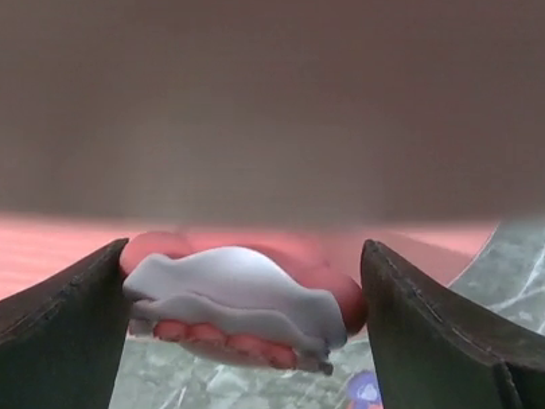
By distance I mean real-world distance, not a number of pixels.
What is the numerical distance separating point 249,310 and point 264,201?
0.06 m

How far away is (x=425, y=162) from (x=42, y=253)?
129 mm

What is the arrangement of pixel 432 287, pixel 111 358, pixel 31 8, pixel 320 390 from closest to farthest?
pixel 432 287 → pixel 111 358 → pixel 31 8 → pixel 320 390

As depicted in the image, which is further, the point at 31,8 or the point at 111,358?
the point at 31,8

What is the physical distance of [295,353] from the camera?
12.1cm

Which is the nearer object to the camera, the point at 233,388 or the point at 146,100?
the point at 146,100

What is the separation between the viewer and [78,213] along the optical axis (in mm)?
172

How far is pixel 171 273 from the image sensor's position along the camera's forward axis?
0.11 meters

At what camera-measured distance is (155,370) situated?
344mm

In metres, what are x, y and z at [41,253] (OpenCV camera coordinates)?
(-0.074, 0.016, 0.168)

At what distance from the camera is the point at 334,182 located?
0.18 m

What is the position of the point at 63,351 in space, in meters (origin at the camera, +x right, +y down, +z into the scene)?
(-0.039, 0.028, 0.099)

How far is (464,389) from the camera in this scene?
0.233ft

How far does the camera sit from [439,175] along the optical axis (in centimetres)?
17.7

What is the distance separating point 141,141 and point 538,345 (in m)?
0.14

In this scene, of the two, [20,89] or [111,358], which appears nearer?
[111,358]

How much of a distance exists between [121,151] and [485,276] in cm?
27.5

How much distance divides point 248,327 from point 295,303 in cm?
1.2

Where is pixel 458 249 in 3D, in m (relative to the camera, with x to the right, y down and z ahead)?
(0.059, 0.014, 0.169)

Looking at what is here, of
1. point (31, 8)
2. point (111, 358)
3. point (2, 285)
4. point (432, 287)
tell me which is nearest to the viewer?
point (432, 287)

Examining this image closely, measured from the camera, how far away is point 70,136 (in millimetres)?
179

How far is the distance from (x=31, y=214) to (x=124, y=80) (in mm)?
56

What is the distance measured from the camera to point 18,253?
167mm
